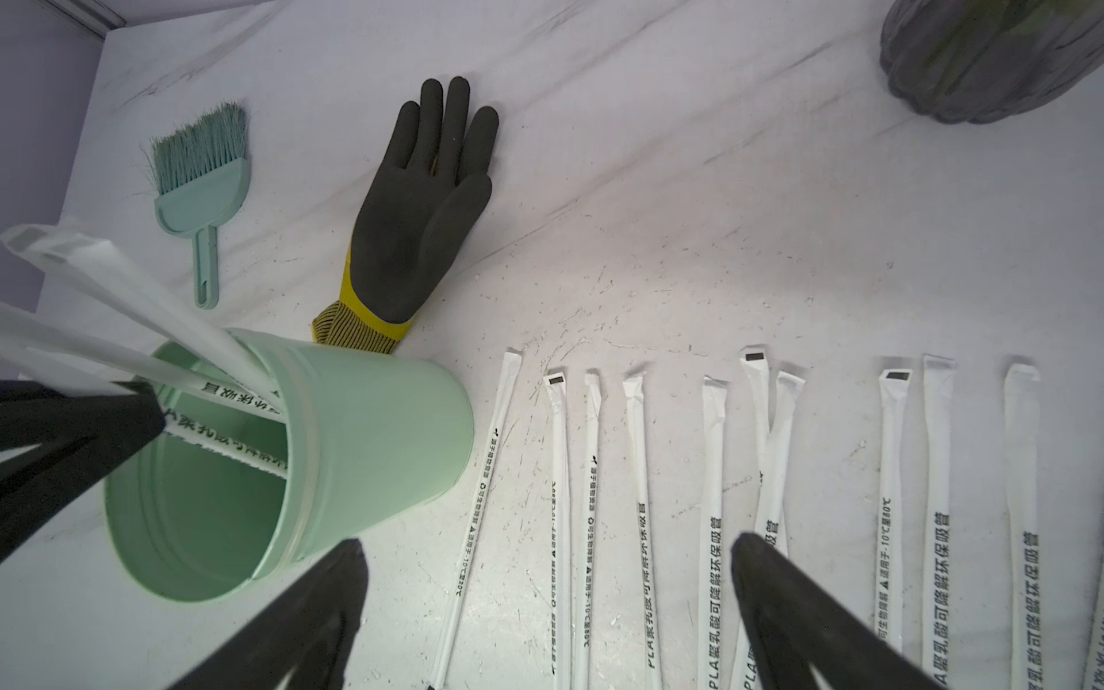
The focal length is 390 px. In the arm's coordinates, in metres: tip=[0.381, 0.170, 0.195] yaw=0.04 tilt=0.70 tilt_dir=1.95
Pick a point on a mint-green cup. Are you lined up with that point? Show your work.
Mint-green cup: at (209, 523)
Where the gripper would land if lowered straight down: (618, 469)
Offset right in the picture ≈ -0.191 m
Offset up in the picture ≈ -0.017 m
Picture right, in the arm's axes = (cos(yaw), sin(yaw)) = (cos(0.04), sin(0.04)) = (0.999, 0.040)
Picture up, in the arm's axes = (-sin(yaw), cos(yaw)) = (-0.040, 0.999)
Move = offset right × picture right + offset up × picture up = -0.191 × (0.999, 0.040) + (-0.017) × (-0.040, 0.999) = (-0.190, -0.025) m
Target = tip + move = (0.381, 0.170) + (-0.190, -0.025) = (0.191, 0.145) m
Length of the move = √((-0.190)² + (-0.025)²) = 0.192 m
Lined up (within 0.02 m)? 0.192 ≥ 0.02, so no
